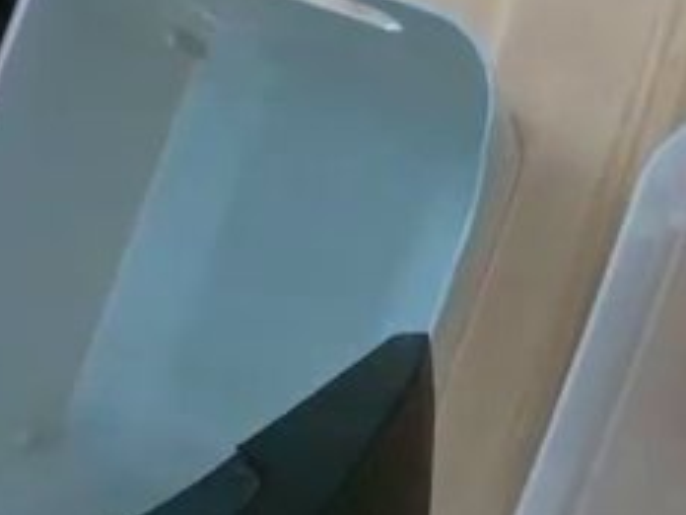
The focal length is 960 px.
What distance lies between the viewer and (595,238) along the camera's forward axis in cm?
30.6

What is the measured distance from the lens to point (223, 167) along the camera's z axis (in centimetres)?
35.2

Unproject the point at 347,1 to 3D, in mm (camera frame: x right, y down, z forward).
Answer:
(2, -74, 280)

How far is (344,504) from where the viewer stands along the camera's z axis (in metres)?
0.07

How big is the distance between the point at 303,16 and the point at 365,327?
0.10 metres

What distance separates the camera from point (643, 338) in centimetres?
30.0

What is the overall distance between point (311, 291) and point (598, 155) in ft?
0.36

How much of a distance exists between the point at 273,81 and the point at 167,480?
14.3cm

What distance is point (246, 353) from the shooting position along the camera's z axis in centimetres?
34.6

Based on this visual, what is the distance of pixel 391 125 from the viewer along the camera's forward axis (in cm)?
33.0

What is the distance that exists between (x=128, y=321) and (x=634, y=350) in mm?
178

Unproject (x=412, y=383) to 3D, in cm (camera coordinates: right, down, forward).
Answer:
(0.7, 1.2, 9.4)

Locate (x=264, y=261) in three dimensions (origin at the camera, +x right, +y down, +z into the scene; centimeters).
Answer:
(-2.5, 0.1, 34.6)

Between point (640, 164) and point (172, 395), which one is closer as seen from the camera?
point (640, 164)

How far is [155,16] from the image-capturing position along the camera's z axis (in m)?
0.33

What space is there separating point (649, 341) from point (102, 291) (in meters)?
0.19

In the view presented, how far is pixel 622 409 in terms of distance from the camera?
0.30 meters

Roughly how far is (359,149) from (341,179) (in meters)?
0.01

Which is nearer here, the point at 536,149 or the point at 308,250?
the point at 536,149

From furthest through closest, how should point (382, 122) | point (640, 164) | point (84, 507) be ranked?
point (84, 507), point (382, 122), point (640, 164)

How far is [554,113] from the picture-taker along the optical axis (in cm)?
31.4

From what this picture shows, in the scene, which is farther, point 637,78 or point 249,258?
point 249,258

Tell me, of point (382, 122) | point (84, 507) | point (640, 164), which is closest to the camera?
point (640, 164)
